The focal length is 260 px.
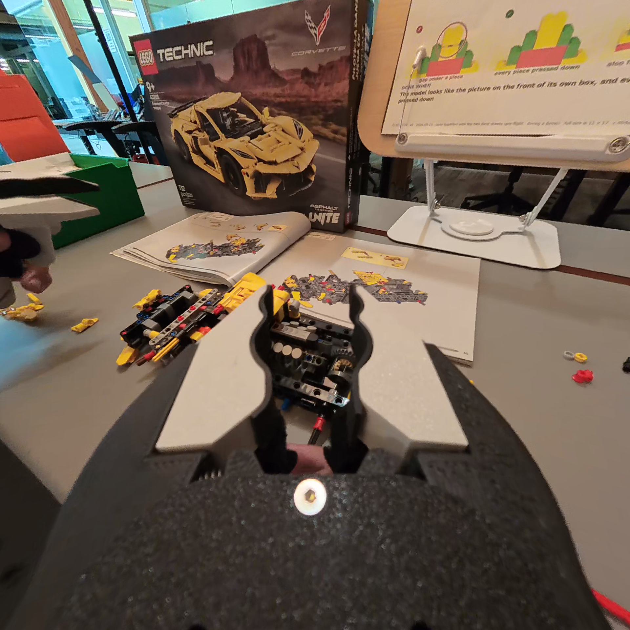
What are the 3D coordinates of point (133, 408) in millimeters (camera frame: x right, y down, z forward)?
(-49, 25, 71)

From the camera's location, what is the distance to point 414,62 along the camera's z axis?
0.294 metres

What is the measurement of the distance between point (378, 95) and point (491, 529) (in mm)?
428

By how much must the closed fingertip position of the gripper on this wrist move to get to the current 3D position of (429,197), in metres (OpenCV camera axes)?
(0.184, -0.174, 0.272)

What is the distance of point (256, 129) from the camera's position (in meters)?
0.404

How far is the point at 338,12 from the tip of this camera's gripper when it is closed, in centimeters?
34.4

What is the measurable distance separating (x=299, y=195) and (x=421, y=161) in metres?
3.537

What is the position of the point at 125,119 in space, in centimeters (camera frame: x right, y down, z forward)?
(-196.8, -202.5, 274.0)

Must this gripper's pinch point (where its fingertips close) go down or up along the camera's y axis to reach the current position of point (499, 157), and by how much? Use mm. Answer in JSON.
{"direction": "up", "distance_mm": 153}

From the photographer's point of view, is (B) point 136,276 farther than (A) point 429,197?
No

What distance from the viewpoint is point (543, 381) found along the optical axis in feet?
0.695

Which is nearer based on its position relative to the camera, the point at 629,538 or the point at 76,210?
the point at 629,538

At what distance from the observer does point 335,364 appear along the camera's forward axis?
211 millimetres

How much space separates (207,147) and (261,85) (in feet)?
0.500

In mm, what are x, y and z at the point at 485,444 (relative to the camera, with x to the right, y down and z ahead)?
(40, 30, 62)

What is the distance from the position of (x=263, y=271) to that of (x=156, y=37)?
0.402 meters

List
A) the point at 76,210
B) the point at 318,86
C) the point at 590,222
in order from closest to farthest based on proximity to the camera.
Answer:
1. the point at 76,210
2. the point at 318,86
3. the point at 590,222

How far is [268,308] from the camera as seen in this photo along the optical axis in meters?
0.121

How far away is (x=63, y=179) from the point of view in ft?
0.843

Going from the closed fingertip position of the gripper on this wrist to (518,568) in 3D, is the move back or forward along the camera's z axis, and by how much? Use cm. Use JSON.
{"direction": "back", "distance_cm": 11.1}

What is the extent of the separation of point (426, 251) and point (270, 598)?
401 millimetres

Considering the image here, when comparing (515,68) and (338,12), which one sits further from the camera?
(338,12)

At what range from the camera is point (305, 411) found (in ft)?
0.667

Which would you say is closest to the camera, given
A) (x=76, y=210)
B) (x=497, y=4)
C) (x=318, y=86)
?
(x=76, y=210)

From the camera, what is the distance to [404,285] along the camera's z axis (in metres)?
0.319

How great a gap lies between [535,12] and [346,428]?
0.411 meters

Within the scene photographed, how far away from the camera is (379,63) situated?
1.067ft
